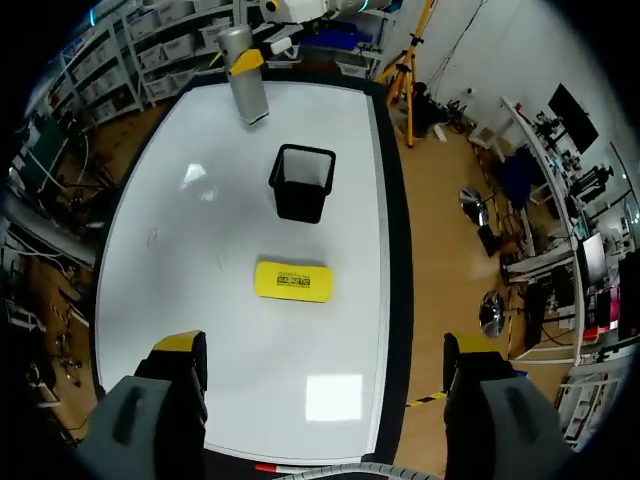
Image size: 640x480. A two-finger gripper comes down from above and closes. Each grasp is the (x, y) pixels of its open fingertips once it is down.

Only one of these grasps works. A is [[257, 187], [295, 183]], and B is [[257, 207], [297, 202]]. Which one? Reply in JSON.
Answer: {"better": "A", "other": "finger_hits_object"}

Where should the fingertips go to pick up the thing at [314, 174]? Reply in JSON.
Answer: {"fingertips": [[267, 194], [332, 200]]}

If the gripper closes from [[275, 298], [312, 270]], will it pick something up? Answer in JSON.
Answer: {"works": false, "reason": "too_narrow"}

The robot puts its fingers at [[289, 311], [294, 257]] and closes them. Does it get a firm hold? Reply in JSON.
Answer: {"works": true}

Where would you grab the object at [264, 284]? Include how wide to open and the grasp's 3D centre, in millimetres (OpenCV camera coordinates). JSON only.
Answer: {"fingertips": [[291, 307], [295, 261]], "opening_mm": 69, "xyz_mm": [-46, 58, 305]}

